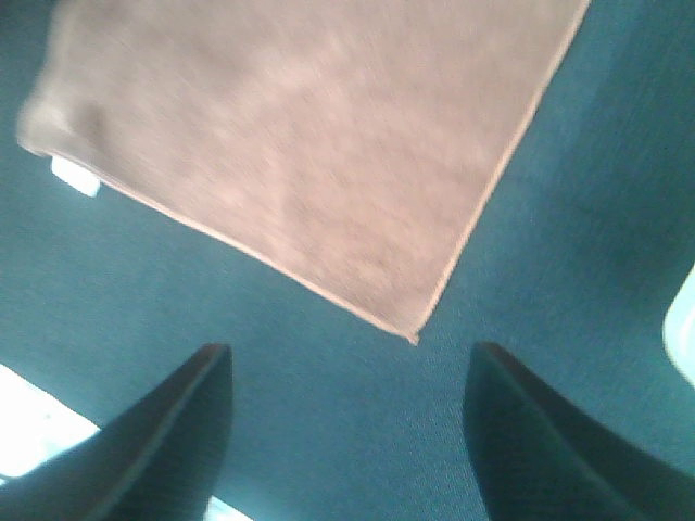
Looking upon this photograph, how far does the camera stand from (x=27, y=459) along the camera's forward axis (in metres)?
0.438

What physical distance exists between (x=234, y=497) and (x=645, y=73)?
1.289 feet

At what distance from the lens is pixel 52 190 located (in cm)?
41.3

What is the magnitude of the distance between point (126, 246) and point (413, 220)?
21.3cm

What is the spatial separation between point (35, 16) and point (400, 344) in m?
0.356

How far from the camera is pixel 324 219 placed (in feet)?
1.209

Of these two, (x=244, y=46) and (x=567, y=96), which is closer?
(x=567, y=96)

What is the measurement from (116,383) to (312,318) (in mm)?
165

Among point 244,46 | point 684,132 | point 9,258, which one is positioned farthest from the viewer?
point 9,258

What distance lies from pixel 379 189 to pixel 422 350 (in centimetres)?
11.1

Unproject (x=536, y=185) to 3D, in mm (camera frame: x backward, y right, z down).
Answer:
(-337, 117, -35)

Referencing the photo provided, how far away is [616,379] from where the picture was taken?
0.338 m

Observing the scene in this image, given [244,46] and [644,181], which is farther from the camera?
[244,46]

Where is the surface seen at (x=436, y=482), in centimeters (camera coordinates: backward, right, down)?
(-36.8, 5.9, 16.2)

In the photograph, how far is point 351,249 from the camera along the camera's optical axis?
0.366 metres

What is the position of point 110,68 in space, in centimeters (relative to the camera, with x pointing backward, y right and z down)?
(-39.3, -17.0, -12.4)

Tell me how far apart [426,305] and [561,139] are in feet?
0.437

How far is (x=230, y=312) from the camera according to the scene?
39.0 cm

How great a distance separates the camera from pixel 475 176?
345 mm

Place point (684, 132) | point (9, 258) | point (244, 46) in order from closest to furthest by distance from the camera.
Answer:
1. point (684, 132)
2. point (244, 46)
3. point (9, 258)

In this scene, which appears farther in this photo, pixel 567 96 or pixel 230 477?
pixel 230 477

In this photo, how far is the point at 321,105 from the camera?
362 mm

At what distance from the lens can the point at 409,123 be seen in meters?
0.351
